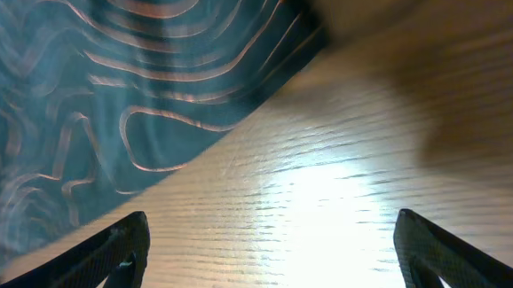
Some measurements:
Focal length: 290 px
Question: To point my fingers straight at the patterned cloth near 105,86, up or down in my image?
Answer: up

Question: The patterned cloth near 105,86 left of the gripper? True or false?
Answer: true

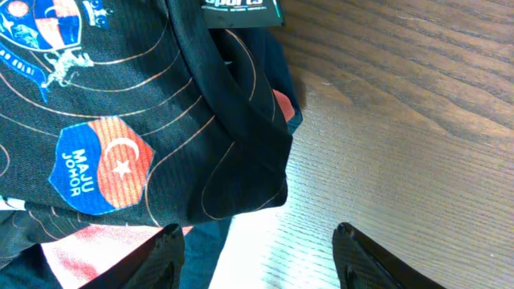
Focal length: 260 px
Question: To point my fingers straight at the black T-shirt near 161,104, up or down in my image?
Answer: up

Question: The black T-shirt near 161,104 left of the gripper? True or false?
Answer: true

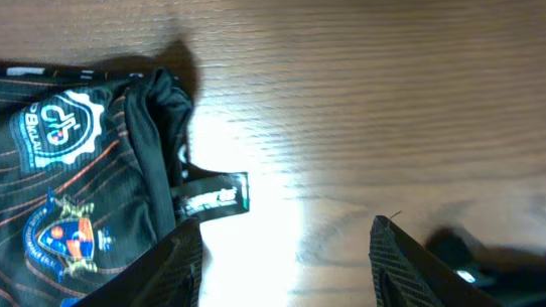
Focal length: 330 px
Question: The shirt near 65,166 left of the gripper? True or false?
Answer: true

